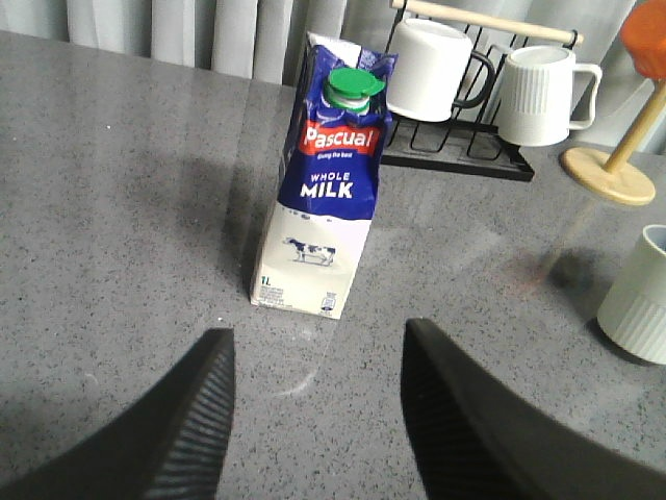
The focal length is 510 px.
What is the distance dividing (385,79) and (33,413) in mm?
293

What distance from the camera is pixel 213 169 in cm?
54.0

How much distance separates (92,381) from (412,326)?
288mm

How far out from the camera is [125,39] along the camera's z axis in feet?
2.310

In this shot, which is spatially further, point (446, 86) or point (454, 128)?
point (454, 128)

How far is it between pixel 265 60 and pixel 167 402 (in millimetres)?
698

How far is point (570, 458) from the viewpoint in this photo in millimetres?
67

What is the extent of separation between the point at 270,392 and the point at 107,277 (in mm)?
156

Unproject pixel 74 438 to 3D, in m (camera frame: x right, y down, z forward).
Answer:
(-0.151, 0.123, 0.299)

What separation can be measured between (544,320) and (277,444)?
28.1 centimetres

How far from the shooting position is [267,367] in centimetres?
36.6

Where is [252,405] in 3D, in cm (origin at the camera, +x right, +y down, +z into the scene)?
(-5.4, 11.9, 34.1)

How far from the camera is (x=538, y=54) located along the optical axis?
23.62 inches

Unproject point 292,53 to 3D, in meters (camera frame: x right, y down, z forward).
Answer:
(-0.059, -0.250, 0.741)

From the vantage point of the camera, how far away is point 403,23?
22.04 inches

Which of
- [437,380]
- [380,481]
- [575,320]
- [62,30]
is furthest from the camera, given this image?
[62,30]

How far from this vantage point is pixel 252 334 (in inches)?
15.13

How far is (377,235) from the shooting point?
1.703 ft

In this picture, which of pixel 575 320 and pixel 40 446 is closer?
pixel 40 446

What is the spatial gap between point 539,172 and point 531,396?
0.399m

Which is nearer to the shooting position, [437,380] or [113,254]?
[437,380]

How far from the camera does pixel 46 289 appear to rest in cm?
37.4

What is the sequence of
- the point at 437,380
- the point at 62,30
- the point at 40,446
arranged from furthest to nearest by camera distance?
the point at 62,30 > the point at 40,446 > the point at 437,380
